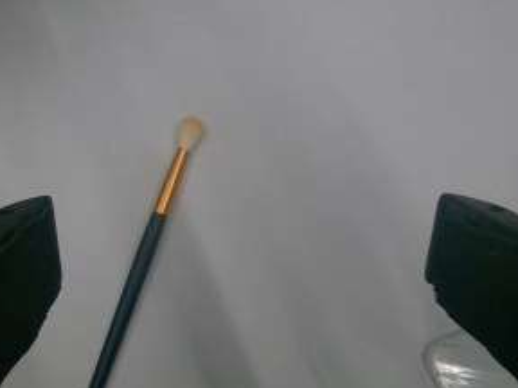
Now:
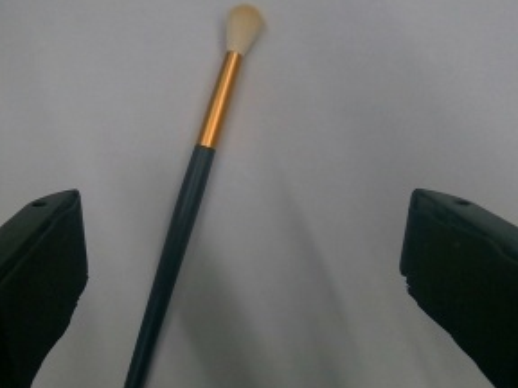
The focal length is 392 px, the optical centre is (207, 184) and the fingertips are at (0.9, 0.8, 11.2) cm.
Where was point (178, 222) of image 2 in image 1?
[137, 266]
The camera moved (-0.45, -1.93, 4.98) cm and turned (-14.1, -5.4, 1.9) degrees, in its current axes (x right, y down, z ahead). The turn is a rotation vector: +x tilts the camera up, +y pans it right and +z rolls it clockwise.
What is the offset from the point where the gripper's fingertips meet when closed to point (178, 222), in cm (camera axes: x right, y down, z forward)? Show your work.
Match in image 1: (137, 266)
Lens distortion: small
With the camera's turn undone = (137, 266) rotated by (14.1, 5.4, -1.9) degrees = (177, 170)
Shift in y = 170 - 222 = -52 px
Pixels from centre = 170 - 184 = -14 px
Depth = (focal length × move down - pixels from centre × move ahead) / shift = (392 × (-1.93) - (-14) × 4.98) / (-52) = (-756.56 - (-69.72)) / (-52) = -686.84 / (-52) = 13.2 cm
Right of the camera = (x - centre x) × depth / focal length = (178 - 207) × 13.2 / 392 = -1.0 cm
Down from the camera = (y - centre y) × depth / focal length = (222 - 184) × 13.2 / 392 = 1.3 cm
Offset = (right, down, depth) - fingertips = (-1.0, 1.3, 13.2) - (0.9, 0.8, 11.2) = (-1.9, 0.5, 2.0) cm
Would the fingertips close on that exact spot? no
